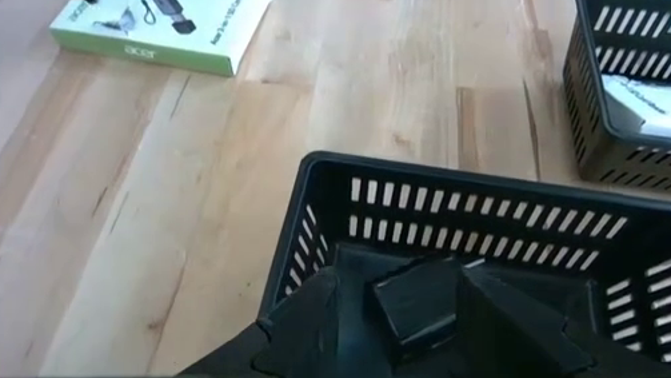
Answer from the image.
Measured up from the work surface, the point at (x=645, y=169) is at two centimetres.
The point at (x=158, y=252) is zero centimetres above the work surface.
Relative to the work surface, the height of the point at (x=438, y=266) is three centimetres.
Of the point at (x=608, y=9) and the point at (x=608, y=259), the point at (x=608, y=9) is higher.
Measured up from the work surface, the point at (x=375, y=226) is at two centimetres.
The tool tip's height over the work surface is nine centimetres.
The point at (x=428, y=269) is three centimetres above the work surface.
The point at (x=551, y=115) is zero centimetres above the work surface.
